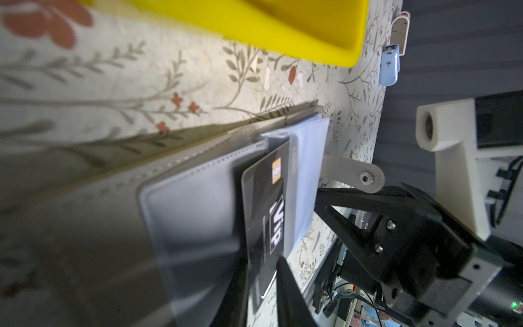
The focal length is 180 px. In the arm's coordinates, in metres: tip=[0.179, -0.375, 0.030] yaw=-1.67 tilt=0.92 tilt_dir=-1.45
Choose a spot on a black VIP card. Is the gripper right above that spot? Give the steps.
Black VIP card: pixel (264, 179)
Going straight down, the gripper lands at: (255, 267)
Error right in the picture ≈ 0.005 m
Error up in the picture ≈ 0.045 m
Picture right, in the arm's axes = (cos(yaw), sin(yaw)) = (cos(-1.67), sin(-1.67)) = (-0.099, -0.995)
Picture up, in the arm's axes = (-sin(yaw), cos(yaw)) = (0.995, -0.099)
Move = error right × picture right + error up × picture up = 0.005 × (-0.099, -0.995) + 0.045 × (0.995, -0.099) = (0.044, -0.009) m
New position = tip + move = (0.179, -0.375) + (0.044, -0.009) = (0.223, -0.384) m
Distance to move = √(0.044² + (-0.009)²) = 0.045 m
Lined up (within 0.02 m)? 0.045 ≥ 0.02, so no
